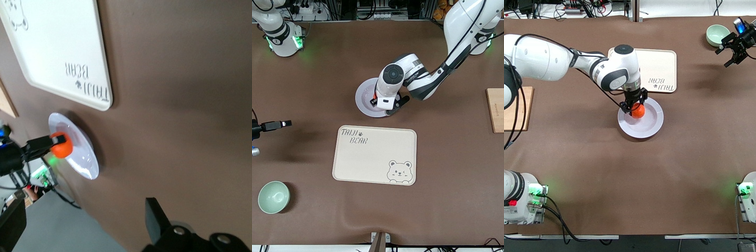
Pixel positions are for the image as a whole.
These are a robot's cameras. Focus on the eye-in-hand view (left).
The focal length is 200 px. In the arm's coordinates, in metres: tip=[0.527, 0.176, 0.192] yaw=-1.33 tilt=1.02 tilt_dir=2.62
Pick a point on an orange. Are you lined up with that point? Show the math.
Orange: pixel (61, 146)
Where the gripper would land if it went straight down: (201, 102)
Offset right in the image ≈ -0.273 m
Offset up in the image ≈ -0.272 m
Image right, in the arm's axes = (cos(yaw), sin(yaw)) = (cos(-1.33), sin(-1.33)) = (0.238, -0.971)
Image up, in the arm's axes = (-sin(yaw), cos(yaw)) = (0.971, 0.238)
Move = offset right * image right + offset up * image up = -0.273 * (0.238, -0.971) + (-0.272) * (0.971, 0.238) = (-0.329, 0.200) m
New position = tip + move = (0.527, 0.176) + (-0.329, 0.200) = (0.198, 0.376) m
Length of the move = sqrt((-0.329)^2 + 0.200^2) = 0.385 m
Lined up (within 0.02 m)? 0.385 >= 0.02, so no
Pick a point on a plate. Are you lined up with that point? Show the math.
Plate: pixel (82, 155)
Where the gripper would land if it went straight down: (201, 102)
Offset right in the image ≈ -0.247 m
Offset up in the image ≈ -0.332 m
Image right, in the arm's axes = (cos(yaw), sin(yaw)) = (cos(-1.33), sin(-1.33)) = (0.238, -0.971)
Image up, in the arm's axes = (-sin(yaw), cos(yaw)) = (0.971, 0.238)
Move = offset right * image right + offset up * image up = -0.247 * (0.238, -0.971) + (-0.332) * (0.971, 0.238) = (-0.381, 0.161) m
New position = tip + move = (0.527, 0.176) + (-0.381, 0.161) = (0.146, 0.337) m
Length of the move = sqrt((-0.381)^2 + 0.161^2) = 0.414 m
Lined up (within 0.02 m)? 0.414 >= 0.02, so no
